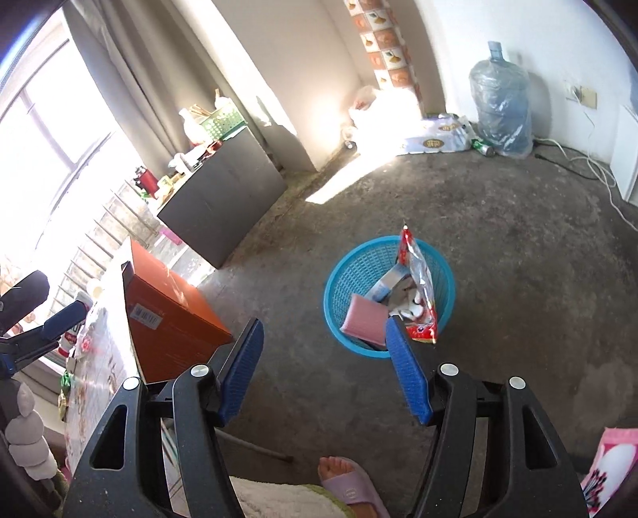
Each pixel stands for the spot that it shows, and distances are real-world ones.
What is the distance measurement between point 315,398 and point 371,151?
1.080 metres

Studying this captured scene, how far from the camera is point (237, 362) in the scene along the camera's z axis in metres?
0.080

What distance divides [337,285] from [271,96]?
35.07 inches

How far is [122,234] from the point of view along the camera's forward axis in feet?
5.343

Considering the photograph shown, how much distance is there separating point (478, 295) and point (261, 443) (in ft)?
2.407

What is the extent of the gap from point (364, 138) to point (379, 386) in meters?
1.089

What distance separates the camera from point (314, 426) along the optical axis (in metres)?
0.536

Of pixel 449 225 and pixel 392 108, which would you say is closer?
pixel 449 225

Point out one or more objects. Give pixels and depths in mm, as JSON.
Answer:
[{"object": "pink sponge", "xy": [365, 318], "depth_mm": 452}, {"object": "blue plastic basket", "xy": [351, 275], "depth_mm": 546}, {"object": "red snack wrapper", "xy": [425, 288], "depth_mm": 381}, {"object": "orange box", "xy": [166, 311], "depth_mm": 598}, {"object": "pale blue box", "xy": [388, 282], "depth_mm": 476}]

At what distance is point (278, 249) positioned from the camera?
0.976m

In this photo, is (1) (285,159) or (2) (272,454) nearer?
(2) (272,454)

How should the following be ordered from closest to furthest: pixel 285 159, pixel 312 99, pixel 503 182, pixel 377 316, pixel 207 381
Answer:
pixel 207 381
pixel 377 316
pixel 503 182
pixel 312 99
pixel 285 159

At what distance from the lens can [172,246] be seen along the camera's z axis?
1515mm

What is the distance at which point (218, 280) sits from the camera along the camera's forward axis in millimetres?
1034

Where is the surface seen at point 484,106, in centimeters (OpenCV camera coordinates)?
(63.7, -62.7, 67.9)

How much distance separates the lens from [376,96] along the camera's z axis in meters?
1.081

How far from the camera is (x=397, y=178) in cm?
93.1

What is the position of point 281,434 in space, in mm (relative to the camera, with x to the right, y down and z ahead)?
(-125, 478, 550)
